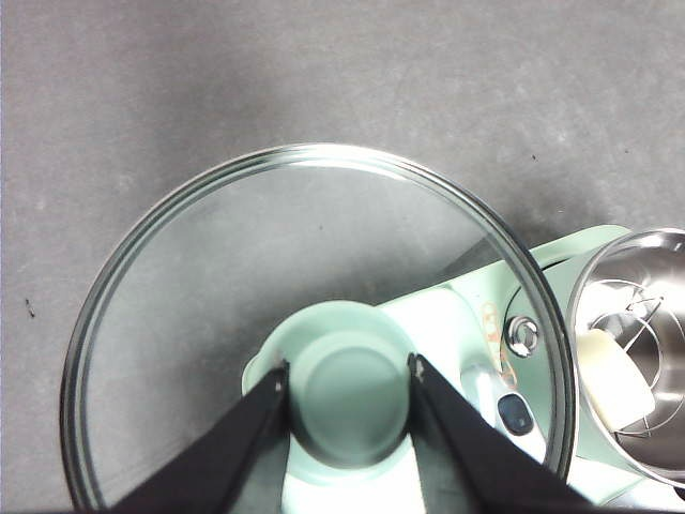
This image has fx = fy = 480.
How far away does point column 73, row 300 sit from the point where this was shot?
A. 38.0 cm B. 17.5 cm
A. 38.0 cm
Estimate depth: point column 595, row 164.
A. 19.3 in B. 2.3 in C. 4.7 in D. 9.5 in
A. 19.3 in
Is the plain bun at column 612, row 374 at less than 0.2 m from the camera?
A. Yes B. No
B. No
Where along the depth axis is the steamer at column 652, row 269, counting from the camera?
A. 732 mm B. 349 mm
B. 349 mm
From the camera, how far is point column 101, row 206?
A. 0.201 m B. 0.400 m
B. 0.400 m
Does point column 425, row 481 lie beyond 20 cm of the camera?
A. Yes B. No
B. No
